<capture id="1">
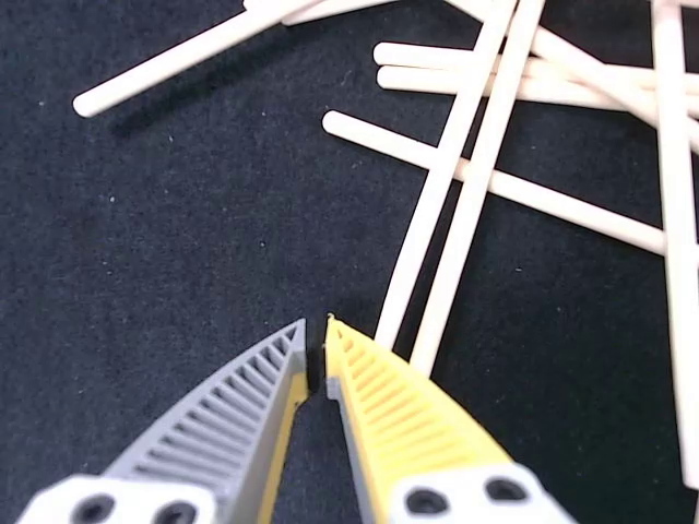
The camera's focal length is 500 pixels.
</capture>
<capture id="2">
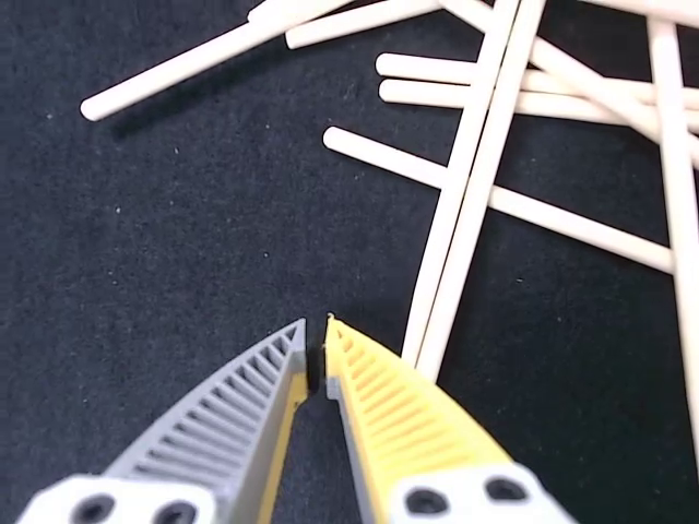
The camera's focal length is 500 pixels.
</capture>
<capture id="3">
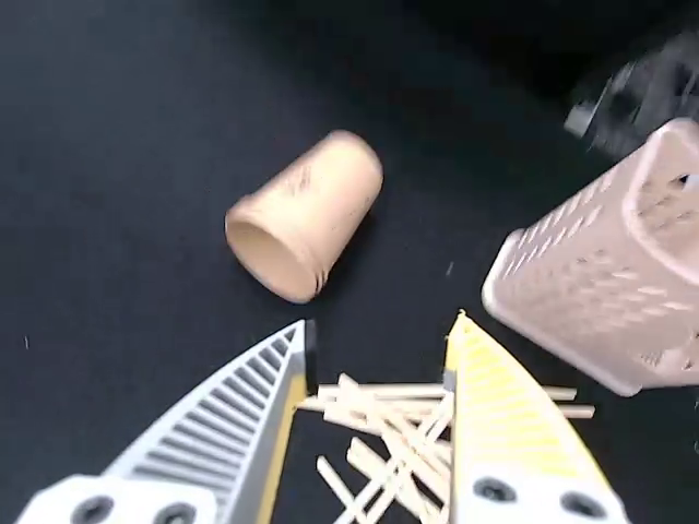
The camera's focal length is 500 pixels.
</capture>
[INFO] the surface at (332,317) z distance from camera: 14.4 inches
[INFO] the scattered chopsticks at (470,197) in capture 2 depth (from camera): 5.1 inches
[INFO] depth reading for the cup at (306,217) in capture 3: 12.6 inches
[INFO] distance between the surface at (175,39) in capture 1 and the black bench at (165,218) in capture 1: 2.1 inches
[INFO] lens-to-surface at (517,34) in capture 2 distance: 5.1 inches
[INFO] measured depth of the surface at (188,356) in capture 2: 5.5 inches
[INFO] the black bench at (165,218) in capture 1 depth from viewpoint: 5.6 inches
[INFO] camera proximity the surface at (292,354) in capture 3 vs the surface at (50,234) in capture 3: the surface at (292,354) in capture 3
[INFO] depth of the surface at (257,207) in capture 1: 5.5 inches
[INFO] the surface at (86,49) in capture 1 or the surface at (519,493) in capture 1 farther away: the surface at (86,49) in capture 1
